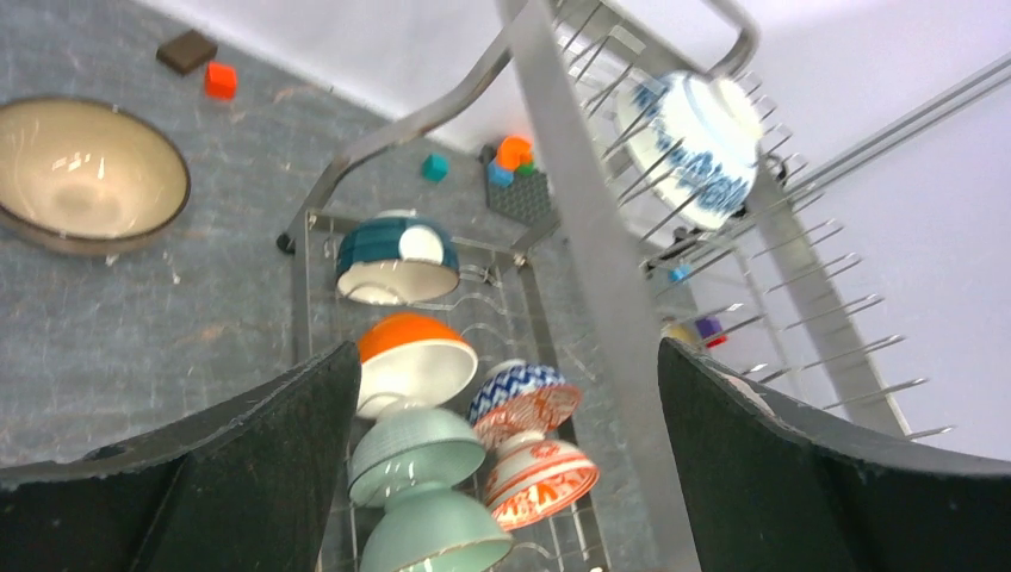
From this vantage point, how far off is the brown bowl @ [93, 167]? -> 423mm.
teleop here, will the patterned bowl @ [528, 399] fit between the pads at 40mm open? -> No.
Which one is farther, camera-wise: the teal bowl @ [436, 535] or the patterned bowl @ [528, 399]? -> The patterned bowl.
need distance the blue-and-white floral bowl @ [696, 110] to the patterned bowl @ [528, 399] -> 290mm.
